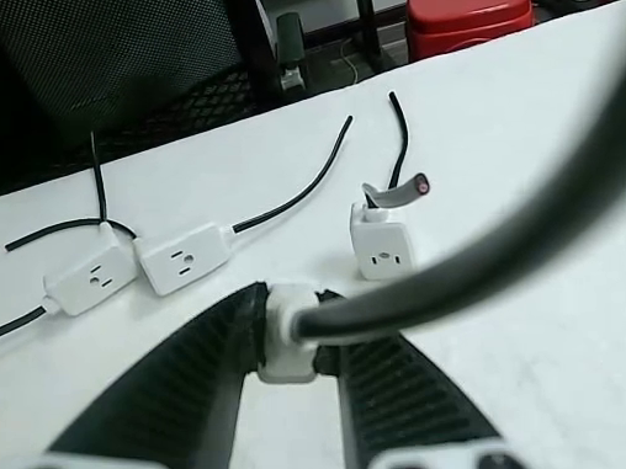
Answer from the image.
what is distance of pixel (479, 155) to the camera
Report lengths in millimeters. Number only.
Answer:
349
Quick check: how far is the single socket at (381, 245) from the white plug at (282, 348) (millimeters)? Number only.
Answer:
159
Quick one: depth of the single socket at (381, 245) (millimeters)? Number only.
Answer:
275
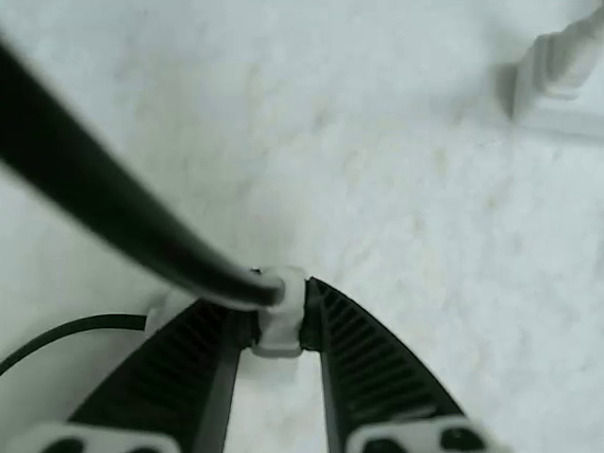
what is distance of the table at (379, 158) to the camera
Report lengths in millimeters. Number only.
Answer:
189
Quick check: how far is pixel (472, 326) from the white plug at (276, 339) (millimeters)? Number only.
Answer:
82
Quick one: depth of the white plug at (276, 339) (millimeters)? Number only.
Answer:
124
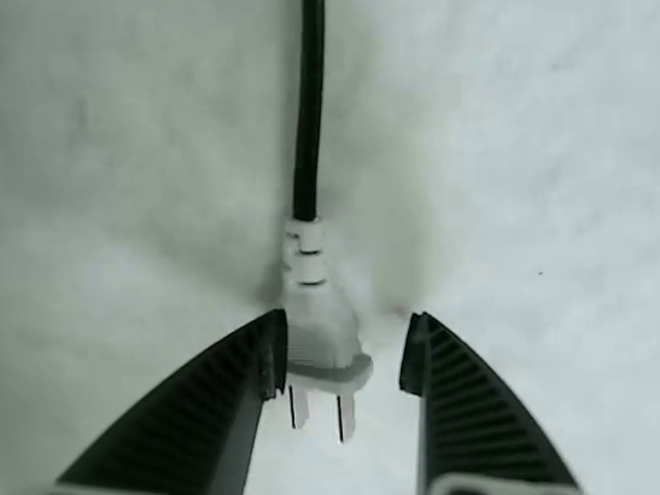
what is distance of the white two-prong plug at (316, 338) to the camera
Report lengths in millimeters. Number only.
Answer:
123
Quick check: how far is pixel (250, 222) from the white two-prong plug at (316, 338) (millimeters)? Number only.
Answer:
30
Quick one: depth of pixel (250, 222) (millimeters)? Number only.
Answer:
115
